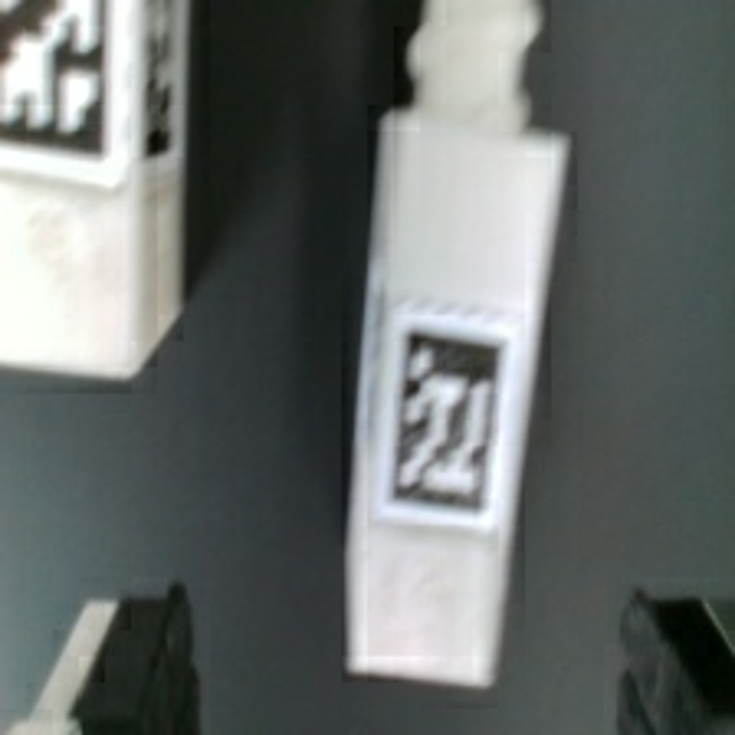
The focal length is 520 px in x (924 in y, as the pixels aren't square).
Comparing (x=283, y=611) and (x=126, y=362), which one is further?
(x=283, y=611)

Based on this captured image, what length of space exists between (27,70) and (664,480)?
154mm

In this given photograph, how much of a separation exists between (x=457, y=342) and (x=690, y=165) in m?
0.076

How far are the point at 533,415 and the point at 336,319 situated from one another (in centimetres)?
5.3

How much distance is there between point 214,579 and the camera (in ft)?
0.436

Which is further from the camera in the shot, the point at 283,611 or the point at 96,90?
the point at 283,611

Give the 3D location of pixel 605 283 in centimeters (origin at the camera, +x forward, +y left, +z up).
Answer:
(13.3, -5.9, 1.1)

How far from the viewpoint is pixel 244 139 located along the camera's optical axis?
4.70 inches

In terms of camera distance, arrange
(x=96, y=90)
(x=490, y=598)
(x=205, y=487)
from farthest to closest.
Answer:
(x=205, y=487), (x=490, y=598), (x=96, y=90)

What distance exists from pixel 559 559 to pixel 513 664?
0.069 feet

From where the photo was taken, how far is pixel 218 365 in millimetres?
126

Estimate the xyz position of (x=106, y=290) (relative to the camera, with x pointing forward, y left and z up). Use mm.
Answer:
(92, 47, 7)

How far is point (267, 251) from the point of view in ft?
0.404

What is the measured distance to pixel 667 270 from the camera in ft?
0.439

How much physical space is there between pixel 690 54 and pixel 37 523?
6.76 inches

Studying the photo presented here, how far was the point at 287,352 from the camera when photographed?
127 millimetres

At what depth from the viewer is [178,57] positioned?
0.113 m

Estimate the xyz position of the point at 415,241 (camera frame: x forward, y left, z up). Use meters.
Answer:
(0.095, -0.008, 0.012)

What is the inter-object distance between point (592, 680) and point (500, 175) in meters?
0.097

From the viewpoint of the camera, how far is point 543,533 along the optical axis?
0.460ft

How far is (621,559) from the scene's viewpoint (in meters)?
0.144

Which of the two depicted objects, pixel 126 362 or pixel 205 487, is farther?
pixel 205 487

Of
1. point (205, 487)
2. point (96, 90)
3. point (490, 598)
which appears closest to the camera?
point (96, 90)
